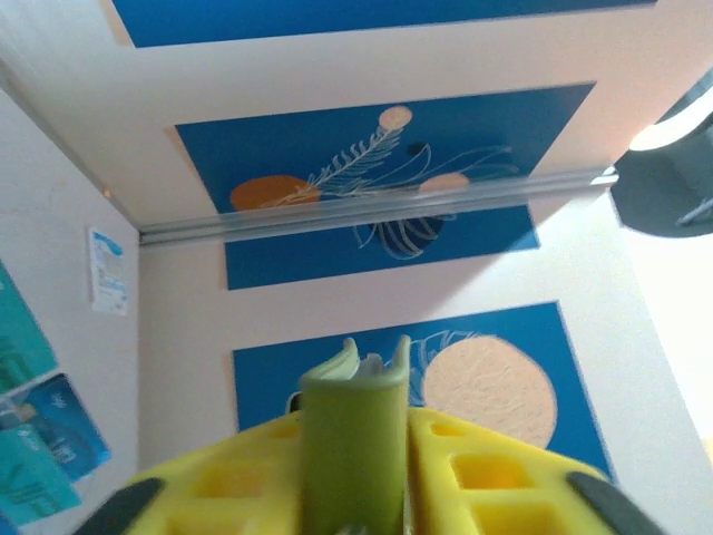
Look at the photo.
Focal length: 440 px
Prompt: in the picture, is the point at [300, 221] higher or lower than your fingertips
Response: higher

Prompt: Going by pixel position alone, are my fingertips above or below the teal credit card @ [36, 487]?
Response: above

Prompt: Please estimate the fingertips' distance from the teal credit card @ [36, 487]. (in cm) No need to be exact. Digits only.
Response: 30

